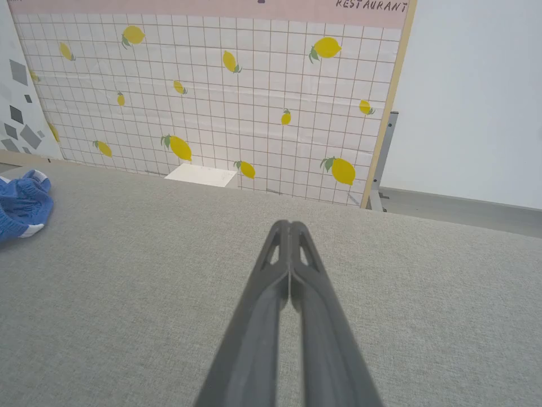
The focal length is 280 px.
A string stretched from the spot at pixel (112,146) to the spot at pixel (234,97) would measure 0.568 m.
The extra depth of the spot at pixel (43,101) over the spot at pixel (217,307) is 0.810 m.
The depth of the spot at pixel (112,146) is 1.105 m.
The depth at the spot at pixel (179,296) is 0.273 m.
The spot at pixel (12,86) sits 1.064 m from the camera.
